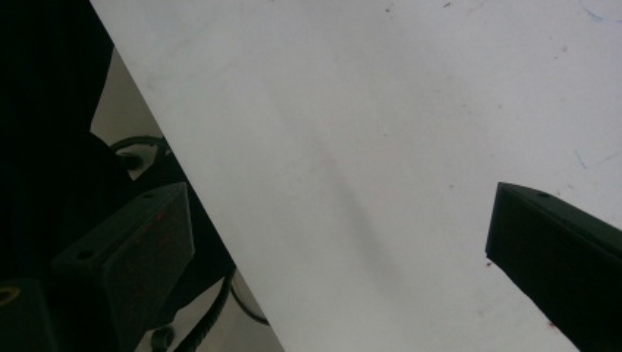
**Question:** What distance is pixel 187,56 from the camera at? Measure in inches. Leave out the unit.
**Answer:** 9.3

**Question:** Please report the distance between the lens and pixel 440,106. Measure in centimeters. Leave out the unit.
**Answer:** 22.4

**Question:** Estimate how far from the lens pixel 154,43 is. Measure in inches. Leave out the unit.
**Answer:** 9.4

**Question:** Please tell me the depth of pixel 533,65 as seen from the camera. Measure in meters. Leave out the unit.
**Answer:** 0.219

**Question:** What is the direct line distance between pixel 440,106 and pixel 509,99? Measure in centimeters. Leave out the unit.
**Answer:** 4.7

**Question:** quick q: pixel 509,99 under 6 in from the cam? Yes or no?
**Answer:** no

